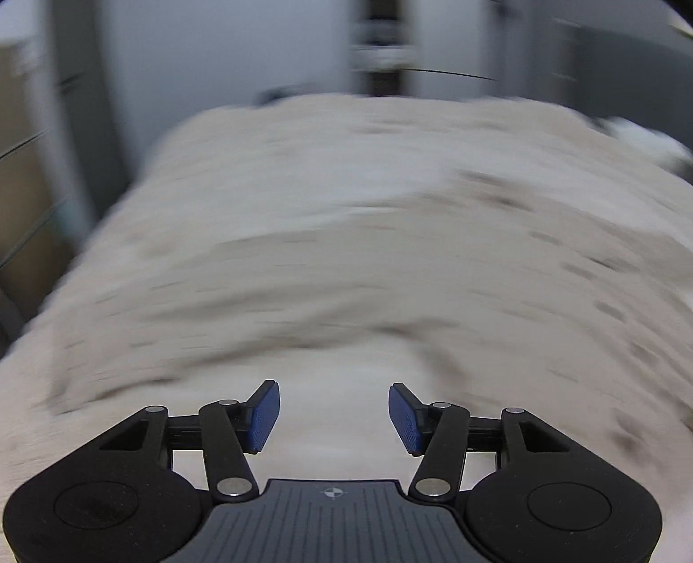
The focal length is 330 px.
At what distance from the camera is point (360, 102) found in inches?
46.15

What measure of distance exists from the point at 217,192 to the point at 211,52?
1748 mm

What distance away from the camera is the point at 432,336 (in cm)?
36.1

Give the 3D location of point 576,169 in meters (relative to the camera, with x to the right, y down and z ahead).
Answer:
(0.738, -0.378, 0.852)

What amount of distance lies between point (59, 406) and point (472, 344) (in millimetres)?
480

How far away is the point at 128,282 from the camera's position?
431 mm

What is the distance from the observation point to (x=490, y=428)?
0.284ft

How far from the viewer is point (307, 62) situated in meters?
1.833

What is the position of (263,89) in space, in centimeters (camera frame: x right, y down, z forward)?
(-52.2, -127.4, 189.7)

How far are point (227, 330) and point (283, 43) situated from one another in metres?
2.117

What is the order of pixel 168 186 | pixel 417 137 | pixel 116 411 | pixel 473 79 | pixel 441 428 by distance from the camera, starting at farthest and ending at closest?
pixel 473 79 → pixel 417 137 → pixel 168 186 → pixel 116 411 → pixel 441 428

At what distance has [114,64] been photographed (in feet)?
4.985

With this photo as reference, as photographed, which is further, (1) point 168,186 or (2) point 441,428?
(1) point 168,186

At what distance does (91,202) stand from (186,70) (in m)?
1.044

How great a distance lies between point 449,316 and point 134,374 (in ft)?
1.216

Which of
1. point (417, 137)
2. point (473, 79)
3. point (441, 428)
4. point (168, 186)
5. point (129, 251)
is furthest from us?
point (473, 79)

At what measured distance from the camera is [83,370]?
0.300m

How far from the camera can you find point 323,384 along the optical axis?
12.15 inches

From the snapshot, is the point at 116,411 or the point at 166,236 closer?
the point at 116,411

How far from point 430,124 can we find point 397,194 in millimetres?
725

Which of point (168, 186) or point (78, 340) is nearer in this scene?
point (78, 340)

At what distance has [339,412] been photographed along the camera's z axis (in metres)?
0.284

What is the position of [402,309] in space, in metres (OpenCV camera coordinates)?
(0.066, 0.032, 0.393)
